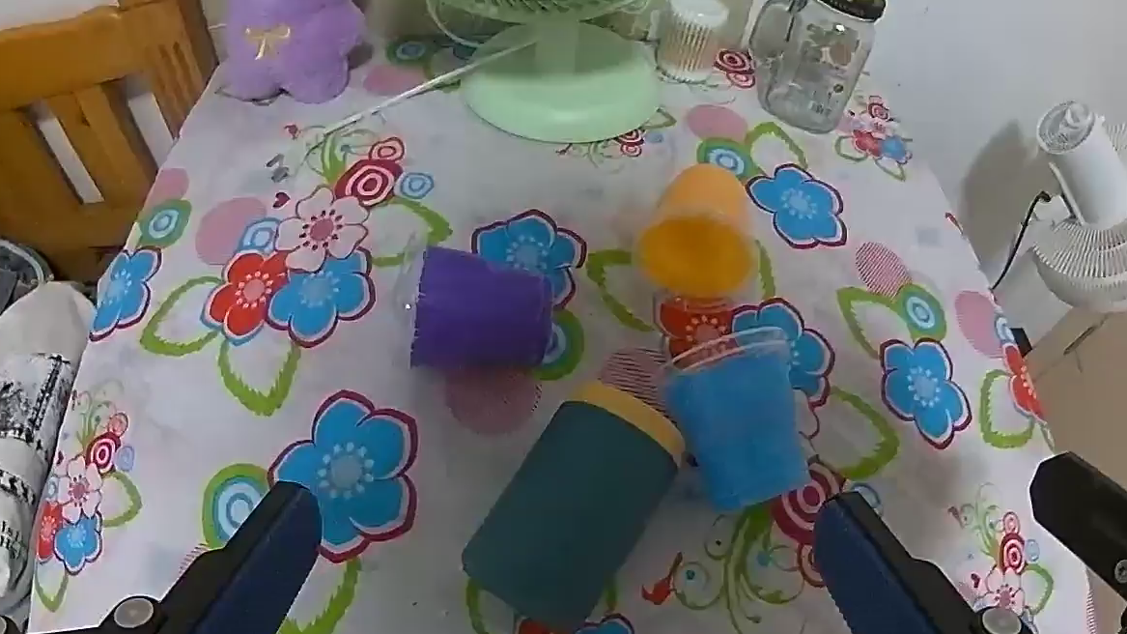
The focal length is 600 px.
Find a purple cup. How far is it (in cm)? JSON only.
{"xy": [479, 311], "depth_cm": 30.3}
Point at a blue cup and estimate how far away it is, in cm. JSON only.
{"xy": [726, 390], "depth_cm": 28.8}
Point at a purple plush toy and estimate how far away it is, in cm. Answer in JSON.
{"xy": [292, 23], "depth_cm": 41.5}
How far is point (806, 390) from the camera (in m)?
0.35
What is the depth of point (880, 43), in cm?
56.9
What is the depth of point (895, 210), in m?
0.46
